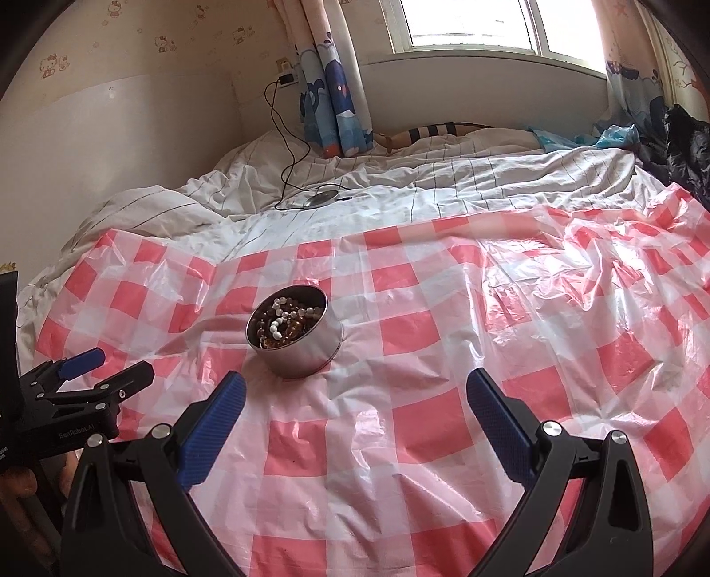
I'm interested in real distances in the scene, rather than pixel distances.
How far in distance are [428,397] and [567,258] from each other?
0.918ft

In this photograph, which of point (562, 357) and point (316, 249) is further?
point (316, 249)

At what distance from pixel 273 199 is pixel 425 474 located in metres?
0.844

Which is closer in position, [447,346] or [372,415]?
[372,415]

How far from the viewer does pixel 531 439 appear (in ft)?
0.197

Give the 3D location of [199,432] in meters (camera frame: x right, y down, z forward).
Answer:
(-0.050, 0.043, 0.069)

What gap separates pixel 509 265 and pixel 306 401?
292mm

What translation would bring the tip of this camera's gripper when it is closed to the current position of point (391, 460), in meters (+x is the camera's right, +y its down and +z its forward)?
(0.023, 0.079, 0.040)

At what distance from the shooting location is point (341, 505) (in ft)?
0.492

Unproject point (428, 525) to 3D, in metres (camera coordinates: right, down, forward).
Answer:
(0.043, 0.137, 0.117)

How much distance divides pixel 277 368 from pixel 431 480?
7.37 inches

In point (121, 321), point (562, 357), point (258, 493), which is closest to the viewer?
point (258, 493)

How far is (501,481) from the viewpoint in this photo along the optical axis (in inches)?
4.89

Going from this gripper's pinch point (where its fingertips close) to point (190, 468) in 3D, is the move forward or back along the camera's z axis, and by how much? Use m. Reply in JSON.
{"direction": "back", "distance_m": 0.071}

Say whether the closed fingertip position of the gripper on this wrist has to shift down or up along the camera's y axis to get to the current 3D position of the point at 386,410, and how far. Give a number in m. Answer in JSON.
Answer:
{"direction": "down", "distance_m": 0.055}

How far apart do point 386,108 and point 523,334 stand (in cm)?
102.7

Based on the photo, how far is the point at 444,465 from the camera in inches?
5.93

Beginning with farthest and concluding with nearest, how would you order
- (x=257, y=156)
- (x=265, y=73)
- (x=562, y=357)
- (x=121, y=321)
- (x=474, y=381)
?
(x=265, y=73) > (x=257, y=156) > (x=121, y=321) > (x=562, y=357) > (x=474, y=381)

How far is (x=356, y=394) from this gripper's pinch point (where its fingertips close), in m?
0.111

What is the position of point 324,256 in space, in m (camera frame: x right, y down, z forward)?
(-0.051, -0.065, 0.434)

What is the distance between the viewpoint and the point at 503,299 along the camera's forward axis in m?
0.269

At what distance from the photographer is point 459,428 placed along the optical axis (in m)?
0.171

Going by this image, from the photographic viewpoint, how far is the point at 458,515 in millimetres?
113

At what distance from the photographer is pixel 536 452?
57mm

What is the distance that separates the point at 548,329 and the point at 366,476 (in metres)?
0.215

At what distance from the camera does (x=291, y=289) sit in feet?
1.056

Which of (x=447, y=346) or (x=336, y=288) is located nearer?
(x=447, y=346)
